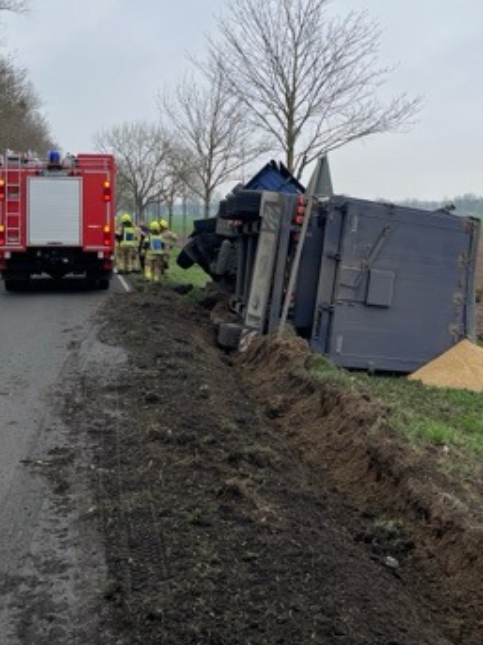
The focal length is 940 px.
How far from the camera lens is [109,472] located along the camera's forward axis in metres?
6.17

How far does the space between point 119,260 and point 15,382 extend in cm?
1705

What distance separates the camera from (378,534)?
5.37 m

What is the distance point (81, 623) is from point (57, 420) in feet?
12.7

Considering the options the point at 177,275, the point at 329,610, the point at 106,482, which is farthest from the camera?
the point at 177,275

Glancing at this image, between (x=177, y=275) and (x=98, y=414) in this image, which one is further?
(x=177, y=275)

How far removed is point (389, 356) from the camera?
35.9ft

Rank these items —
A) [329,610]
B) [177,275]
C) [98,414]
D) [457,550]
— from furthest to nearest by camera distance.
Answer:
[177,275]
[98,414]
[457,550]
[329,610]

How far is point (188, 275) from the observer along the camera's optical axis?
87.8ft

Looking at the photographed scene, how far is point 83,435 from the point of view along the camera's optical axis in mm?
7232

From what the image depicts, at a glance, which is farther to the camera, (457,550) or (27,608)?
(457,550)

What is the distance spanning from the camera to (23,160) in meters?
19.0

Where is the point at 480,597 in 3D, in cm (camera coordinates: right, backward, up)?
(113, -459, -129)

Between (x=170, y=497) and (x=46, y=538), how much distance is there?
801mm

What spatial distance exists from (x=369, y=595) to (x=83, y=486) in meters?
2.22

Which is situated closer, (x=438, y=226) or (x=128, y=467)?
(x=128, y=467)

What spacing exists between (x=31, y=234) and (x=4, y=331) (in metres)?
5.93

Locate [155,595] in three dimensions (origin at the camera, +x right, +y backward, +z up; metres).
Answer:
(-0.38, -4.24, -1.18)

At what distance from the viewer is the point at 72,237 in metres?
18.9

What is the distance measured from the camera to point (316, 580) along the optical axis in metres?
4.41

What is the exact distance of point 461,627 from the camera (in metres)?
4.31

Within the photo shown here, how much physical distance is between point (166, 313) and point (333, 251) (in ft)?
16.5

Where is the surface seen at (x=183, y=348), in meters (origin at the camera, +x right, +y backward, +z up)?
(-0.70, -11.39, -0.31)
